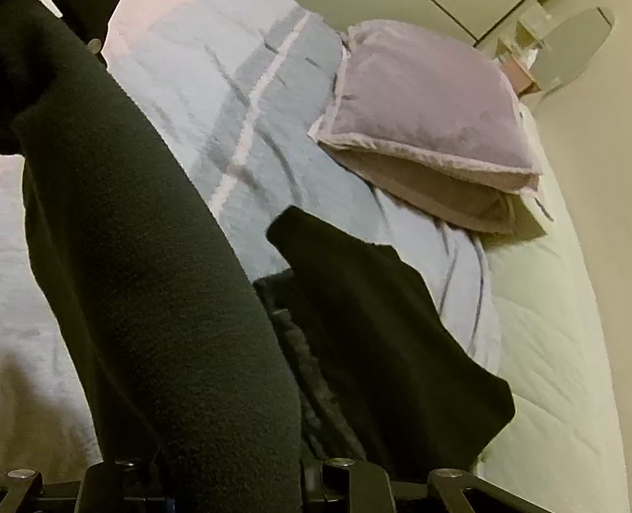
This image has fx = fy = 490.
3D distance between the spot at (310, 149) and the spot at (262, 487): 862 mm
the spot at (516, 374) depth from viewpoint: 725 mm
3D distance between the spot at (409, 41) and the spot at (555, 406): 929 mm
